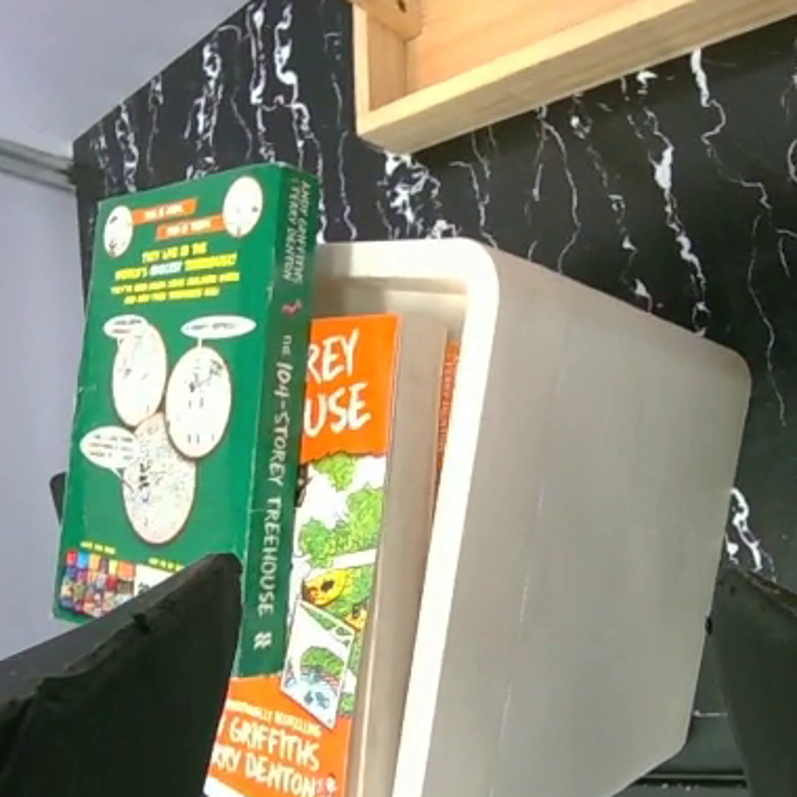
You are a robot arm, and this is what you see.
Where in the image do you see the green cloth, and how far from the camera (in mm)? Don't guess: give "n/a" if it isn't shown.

n/a

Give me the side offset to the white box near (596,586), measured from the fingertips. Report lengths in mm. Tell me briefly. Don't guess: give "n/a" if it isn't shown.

58 mm to the right, more or less.

